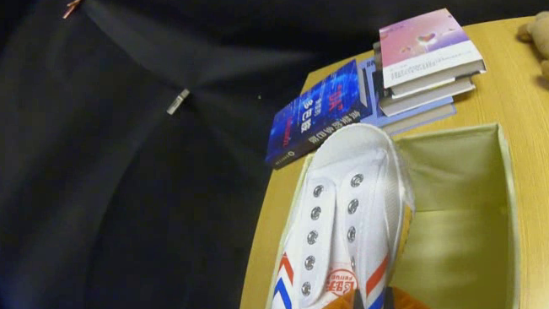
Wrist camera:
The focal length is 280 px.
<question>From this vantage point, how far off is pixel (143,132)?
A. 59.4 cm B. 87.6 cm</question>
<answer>B.</answer>
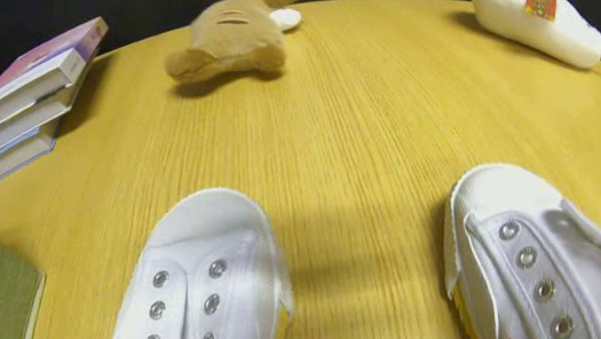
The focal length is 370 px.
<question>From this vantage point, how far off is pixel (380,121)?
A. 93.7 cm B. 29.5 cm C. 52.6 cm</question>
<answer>B.</answer>
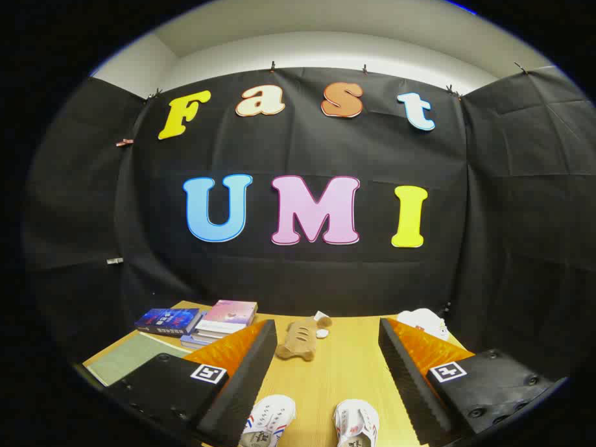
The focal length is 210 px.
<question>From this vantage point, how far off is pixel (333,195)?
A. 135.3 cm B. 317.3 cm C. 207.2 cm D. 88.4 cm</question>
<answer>D.</answer>
